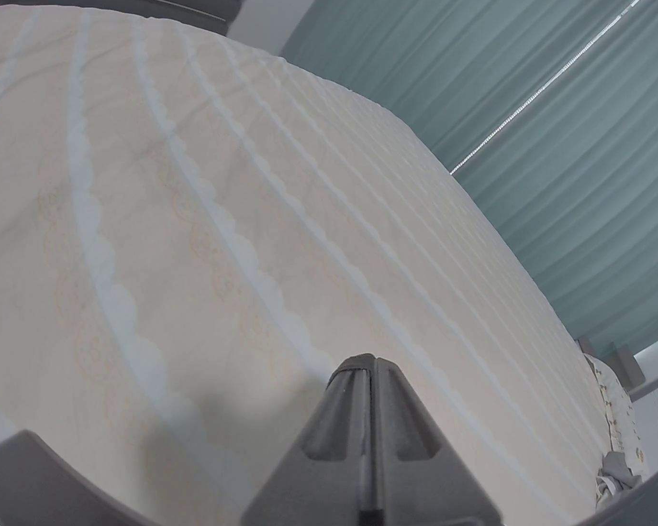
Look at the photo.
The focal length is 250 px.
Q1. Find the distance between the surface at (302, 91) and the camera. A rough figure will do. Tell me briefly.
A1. 41cm, roughly.

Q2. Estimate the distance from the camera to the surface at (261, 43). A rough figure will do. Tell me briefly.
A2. About 146cm.

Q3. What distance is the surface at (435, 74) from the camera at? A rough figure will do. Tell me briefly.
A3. Somewhere near 107cm.

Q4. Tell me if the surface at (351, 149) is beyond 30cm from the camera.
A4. yes

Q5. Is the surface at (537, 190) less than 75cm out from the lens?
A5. no

